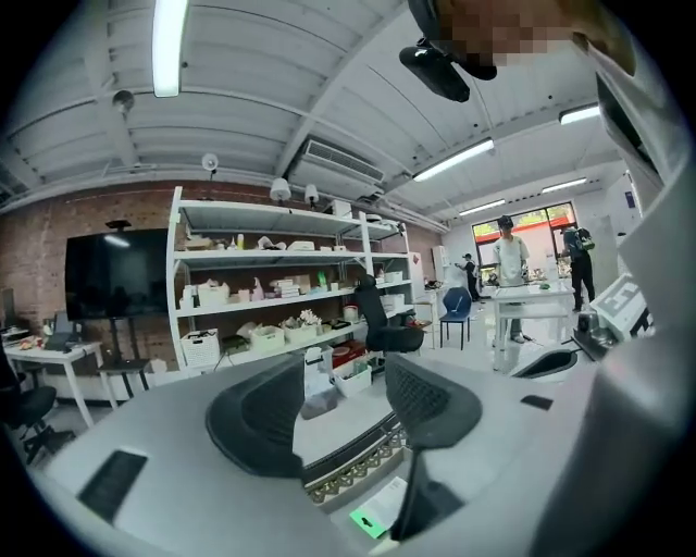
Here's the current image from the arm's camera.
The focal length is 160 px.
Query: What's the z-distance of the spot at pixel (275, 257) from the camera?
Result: 4.6 ft
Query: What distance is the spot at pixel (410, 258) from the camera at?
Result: 8.7 ft
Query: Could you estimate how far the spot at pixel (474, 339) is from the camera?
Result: 6.5 ft
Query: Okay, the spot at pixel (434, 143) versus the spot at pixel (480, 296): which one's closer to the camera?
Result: The spot at pixel (434, 143)
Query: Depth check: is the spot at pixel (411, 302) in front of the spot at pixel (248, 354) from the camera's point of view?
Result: No
